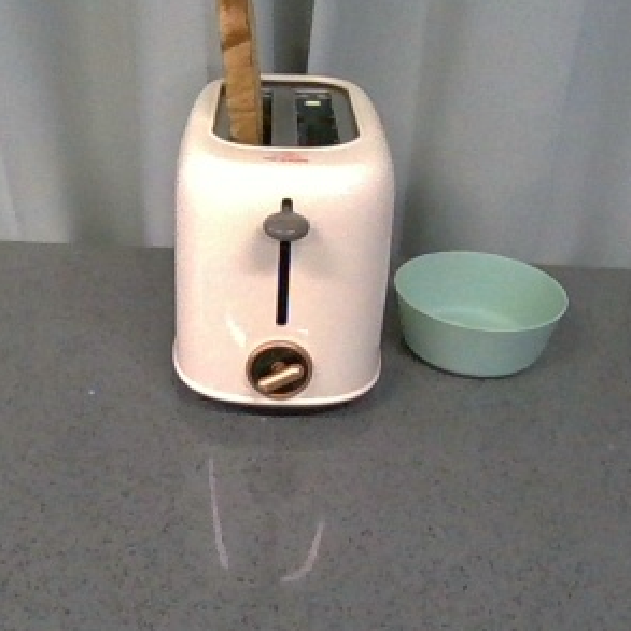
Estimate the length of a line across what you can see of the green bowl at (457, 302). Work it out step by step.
Actual size ≈ 11.8 cm
Edge pixels: (401, 314), (563, 314)
Size in pixels = 563 - 401 = 162 px
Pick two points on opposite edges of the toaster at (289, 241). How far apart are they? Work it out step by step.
Actual size ≈ 12.2 cm
Edge pixels: (177, 238), (390, 244)
Size in pixels = √((390 - 177)² + (244 - 238)²) = 213 px
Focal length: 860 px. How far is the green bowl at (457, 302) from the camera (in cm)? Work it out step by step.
Distance from the camera = focal length · actual size / size in pixels = 860 · 11.8 / 162 = 62.6 cm
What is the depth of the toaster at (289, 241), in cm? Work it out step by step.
Distance from the camera = focal length · actual size / size in pixels = 860 · 12.2 / 213 = 49.3 cm
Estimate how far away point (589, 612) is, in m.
0.413
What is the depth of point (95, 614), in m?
0.407
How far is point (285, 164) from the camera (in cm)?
46.8
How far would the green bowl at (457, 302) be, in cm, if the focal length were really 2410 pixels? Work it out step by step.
Distance from the camera = focal length · actual size / size in pixels = 2410 · 11.8 / 162 = 175.5 cm
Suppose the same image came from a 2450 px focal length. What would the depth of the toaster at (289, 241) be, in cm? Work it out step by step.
Distance from the camera = focal length · actual size / size in pixels = 2450 · 12.2 / 213 = 140.3 cm
